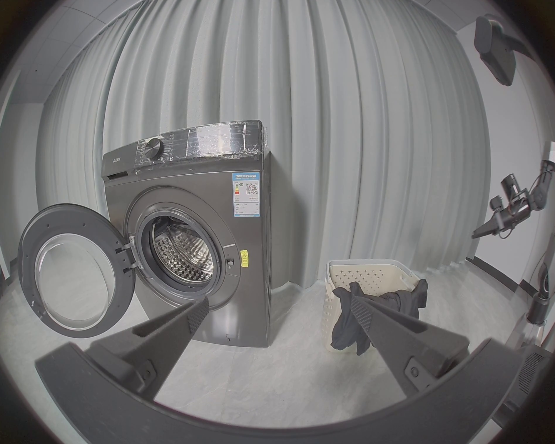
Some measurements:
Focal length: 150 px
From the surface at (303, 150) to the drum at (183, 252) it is 31.1 inches.
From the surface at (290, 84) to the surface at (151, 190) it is 34.3 inches.
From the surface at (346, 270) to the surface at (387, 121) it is 33.5 inches.
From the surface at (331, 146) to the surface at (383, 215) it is 21.8 inches.
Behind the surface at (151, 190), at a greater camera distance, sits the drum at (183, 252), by 10.9 inches.
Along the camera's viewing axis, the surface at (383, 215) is 34.7 inches out.
